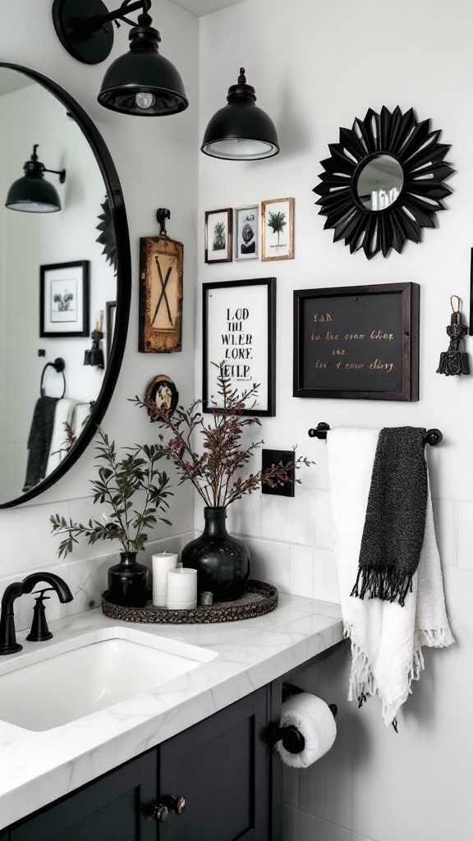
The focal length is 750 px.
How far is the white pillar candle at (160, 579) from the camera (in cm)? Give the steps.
Edges: (164, 551), (164, 607)
Real size: about 14.2 cm
Size in the image = 607 - 551 = 56 px
Depth = focal length * real size / size in the image = 750 * 14.2 / 56 = 190.2 cm
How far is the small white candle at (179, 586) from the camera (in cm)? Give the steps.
Edges: (181, 567), (181, 610)
Real size: about 10.4 cm
Size in the image = 610 - 567 = 43 px
Depth = focal length * real size / size in the image = 750 * 10.4 / 43 = 181.4 cm
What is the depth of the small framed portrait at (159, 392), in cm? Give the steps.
Edges: (163, 375), (163, 412)
Real size: about 10.4 cm
Size in the image = 412 - 375 = 37 px
Depth = focal length * real size / size in the image = 750 * 10.4 / 37 = 210.8 cm
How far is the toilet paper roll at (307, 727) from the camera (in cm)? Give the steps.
Edges: (305, 692), (305, 768)
Real size: about 17.2 cm
Size in the image = 768 - 692 = 76 px
Depth = focal length * real size / size in the image = 750 * 17.2 / 76 = 169.7 cm
